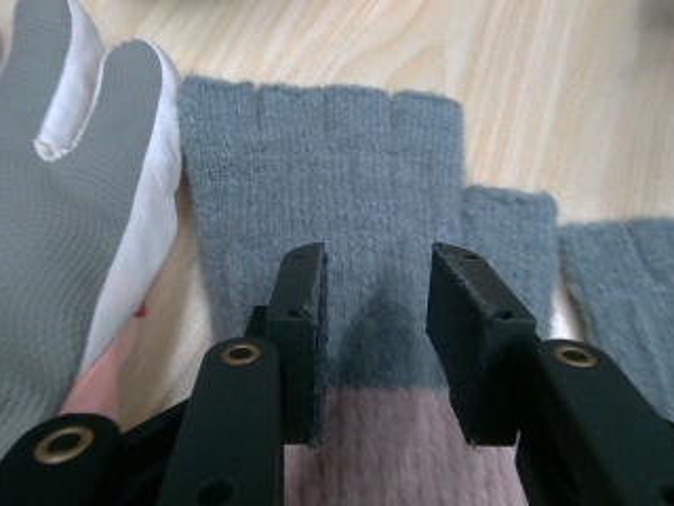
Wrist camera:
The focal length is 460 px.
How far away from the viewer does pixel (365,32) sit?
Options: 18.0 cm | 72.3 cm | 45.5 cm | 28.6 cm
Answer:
18.0 cm
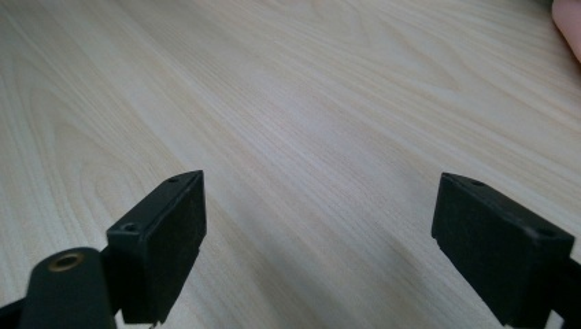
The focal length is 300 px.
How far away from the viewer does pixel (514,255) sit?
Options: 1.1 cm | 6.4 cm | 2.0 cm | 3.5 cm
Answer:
6.4 cm
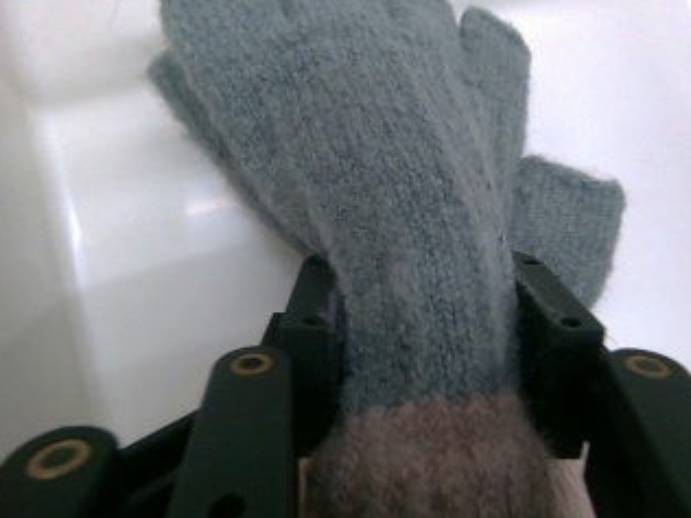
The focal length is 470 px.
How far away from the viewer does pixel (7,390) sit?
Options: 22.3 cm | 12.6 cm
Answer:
12.6 cm
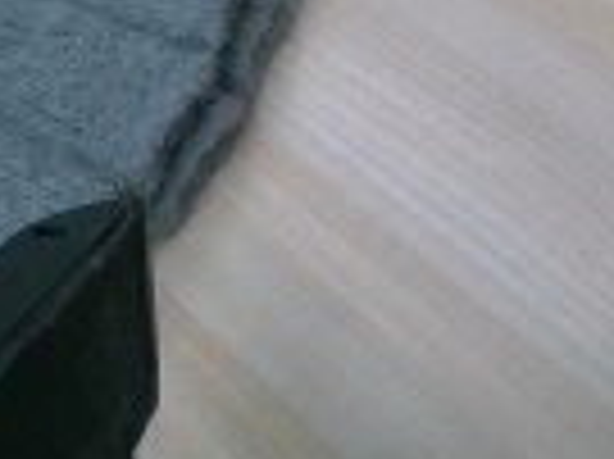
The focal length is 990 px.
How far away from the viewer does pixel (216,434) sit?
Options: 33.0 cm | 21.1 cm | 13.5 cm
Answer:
13.5 cm
